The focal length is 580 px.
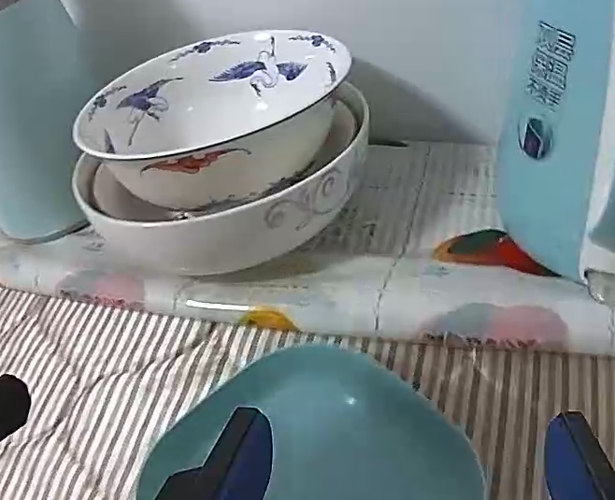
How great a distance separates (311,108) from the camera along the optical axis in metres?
0.30

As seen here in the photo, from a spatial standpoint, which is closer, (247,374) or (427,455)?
(427,455)

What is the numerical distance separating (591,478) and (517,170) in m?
0.25

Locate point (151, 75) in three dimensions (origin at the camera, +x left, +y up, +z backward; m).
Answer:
(0.120, 0.130, -0.408)

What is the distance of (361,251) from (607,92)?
18.5cm

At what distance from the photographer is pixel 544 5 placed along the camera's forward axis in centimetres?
25.3

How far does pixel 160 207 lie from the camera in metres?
0.35

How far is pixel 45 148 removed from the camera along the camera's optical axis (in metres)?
0.40

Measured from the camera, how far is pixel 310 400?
0.29 meters

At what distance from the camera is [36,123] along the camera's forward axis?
0.39 metres

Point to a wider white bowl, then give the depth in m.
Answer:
(235, 217), 0.292 m

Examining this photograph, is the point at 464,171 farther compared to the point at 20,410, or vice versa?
the point at 464,171

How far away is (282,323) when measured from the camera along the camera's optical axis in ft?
1.05

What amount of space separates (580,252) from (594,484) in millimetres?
233

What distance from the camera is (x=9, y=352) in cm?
36.6

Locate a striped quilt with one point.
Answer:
(62, 387)

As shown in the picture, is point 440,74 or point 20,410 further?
point 440,74

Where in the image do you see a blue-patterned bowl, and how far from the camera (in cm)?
(211, 116), 43.0 cm

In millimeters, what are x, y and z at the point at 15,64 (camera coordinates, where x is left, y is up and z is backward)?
(211, 130, -356)

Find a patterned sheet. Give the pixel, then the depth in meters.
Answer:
[398,284], 0.313 meters

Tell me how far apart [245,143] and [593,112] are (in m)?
0.17

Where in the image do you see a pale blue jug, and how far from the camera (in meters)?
(1, 97), 0.363 meters
